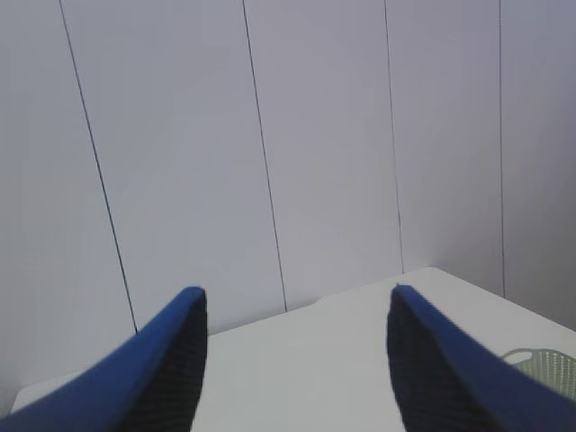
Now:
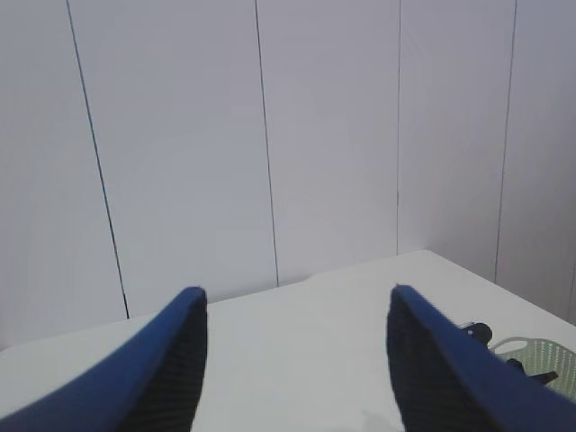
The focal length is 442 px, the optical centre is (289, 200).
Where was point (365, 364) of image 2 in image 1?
[374, 385]
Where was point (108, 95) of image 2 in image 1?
[112, 136]
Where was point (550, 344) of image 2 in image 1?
[554, 353]
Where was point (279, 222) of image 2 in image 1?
[283, 248]
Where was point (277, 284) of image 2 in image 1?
[285, 310]
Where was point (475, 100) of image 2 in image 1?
[467, 118]
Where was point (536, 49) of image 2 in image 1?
[523, 66]
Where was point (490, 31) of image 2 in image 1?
[475, 52]
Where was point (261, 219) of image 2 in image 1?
[265, 245]
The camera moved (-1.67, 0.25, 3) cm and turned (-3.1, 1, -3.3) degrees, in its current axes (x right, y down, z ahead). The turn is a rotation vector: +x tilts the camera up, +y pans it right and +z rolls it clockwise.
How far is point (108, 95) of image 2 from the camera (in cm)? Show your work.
Match in image 1: (112, 136)
Lens distortion: small
Corrected for the turn = (112, 136) rotated by (3.1, -1, 3.3) degrees = (106, 100)
Parallax in y = 100 - 95 = 5 px, too small to triangulate
Depth by eye ≈ 95.8 cm
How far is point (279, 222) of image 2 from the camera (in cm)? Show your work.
Match in image 1: (283, 248)
Lens distortion: small
Corrected for the turn = (283, 248) rotated by (3.1, -1, 3.3) degrees = (273, 223)
Parallax in x = 273 - 279 = -6 px, too small to triangulate
Depth by eye ≈ 119.0 cm
